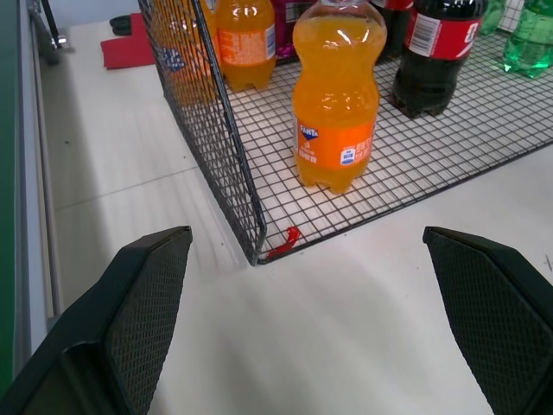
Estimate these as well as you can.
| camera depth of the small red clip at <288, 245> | 25.0 cm |
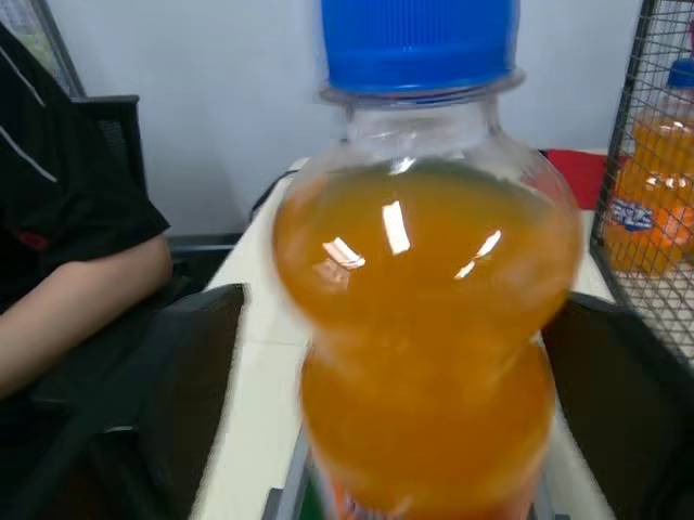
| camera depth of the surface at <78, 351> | 44.3 cm |
